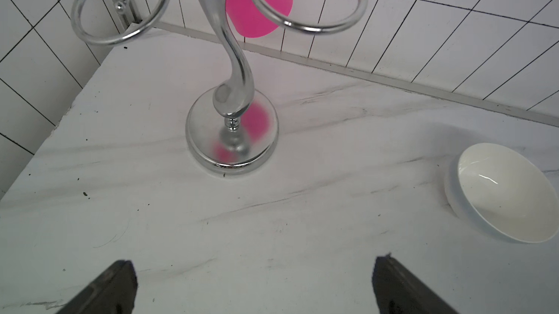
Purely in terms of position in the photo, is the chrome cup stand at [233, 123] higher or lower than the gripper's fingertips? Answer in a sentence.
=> In the photo, the chrome cup stand at [233, 123] appears higher than the gripper's fingertips.
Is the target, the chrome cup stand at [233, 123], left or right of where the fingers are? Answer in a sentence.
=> In this image, the chrome cup stand sits on the gripper's left.
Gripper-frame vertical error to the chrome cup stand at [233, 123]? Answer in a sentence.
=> The up/down offset of the chrome cup stand at [233, 123] from the tool axis, in gripper coordinates, is 7.3 cm down.
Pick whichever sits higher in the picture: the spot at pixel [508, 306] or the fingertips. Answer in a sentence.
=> The fingertips are higher in the picture.
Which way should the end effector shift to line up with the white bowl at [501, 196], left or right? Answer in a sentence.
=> From the hand's current position, the white bowl is to the right.
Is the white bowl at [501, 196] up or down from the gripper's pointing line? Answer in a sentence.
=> To aim directly at the white bowl at [501, 196], the end effector must shift, in its own frame, down.
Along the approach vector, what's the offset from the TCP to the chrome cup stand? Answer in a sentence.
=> The along-axis distance from the fingertips to the chrome cup stand works out to 26.6 cm.
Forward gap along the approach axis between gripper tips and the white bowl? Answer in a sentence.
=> Measured along the approach axis, the fingertips are short of the white bowl by 20.8 cm.
